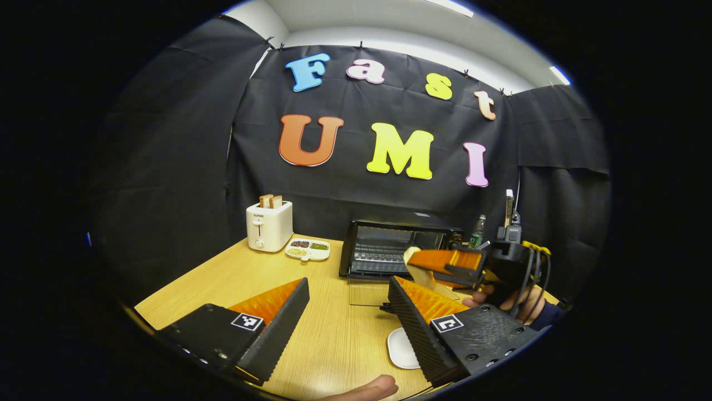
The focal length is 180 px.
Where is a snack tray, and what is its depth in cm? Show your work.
Position in the image: (307, 249)
Edge pixels: (285, 247), (330, 253)
Span in pixels = √((330 − 285)² + (253 − 247)²) = 45 px
True span ≈ 15.2 cm
Distance from the camera = focal length × true span / span in pixels = 180 × 15.2 / 45 = 60.8 cm
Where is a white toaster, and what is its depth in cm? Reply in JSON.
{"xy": [269, 225], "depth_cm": 48.9}
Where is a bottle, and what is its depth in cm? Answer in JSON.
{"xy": [478, 231], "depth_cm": 61.2}
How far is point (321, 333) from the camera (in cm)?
22.8
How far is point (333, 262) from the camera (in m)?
0.526
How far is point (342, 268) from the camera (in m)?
0.432
